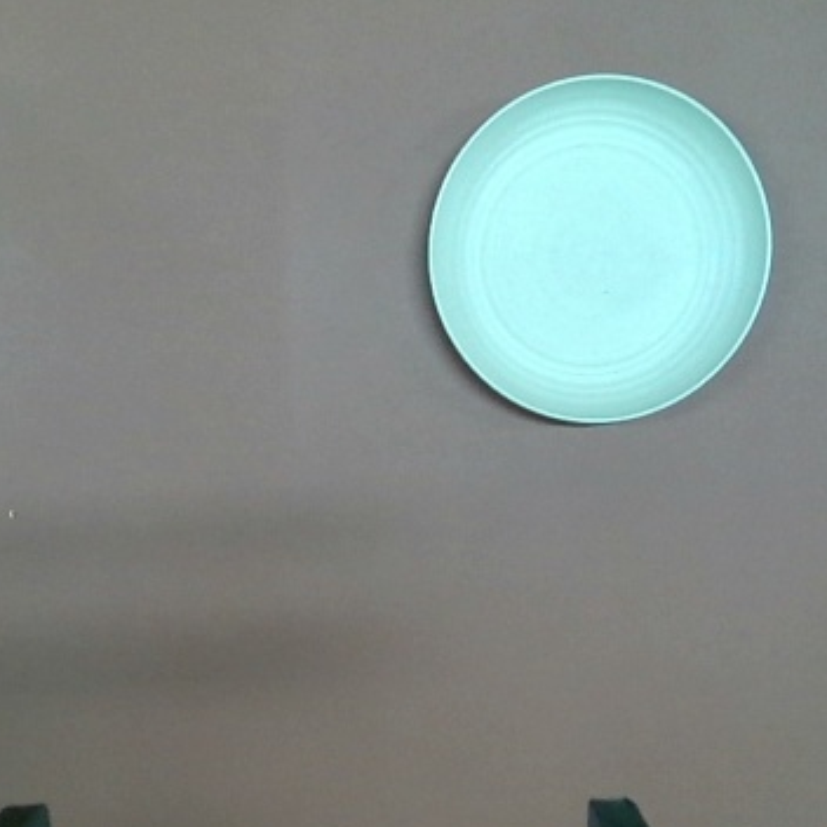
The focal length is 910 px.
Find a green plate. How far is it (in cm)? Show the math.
Location: (600, 245)
Endpoints: (475, 374), (724, 125)
Apparent size = √((724 − 475)² + (374 − 125)²) = 352 px
Physical size ≈ 22.9 cm
Distance from the camera = focal length × physical size / apparent size = 910 × 22.9 / 352 = 59.2 cm
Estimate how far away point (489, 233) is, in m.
0.613
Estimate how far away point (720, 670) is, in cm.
64.7
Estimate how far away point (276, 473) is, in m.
0.644
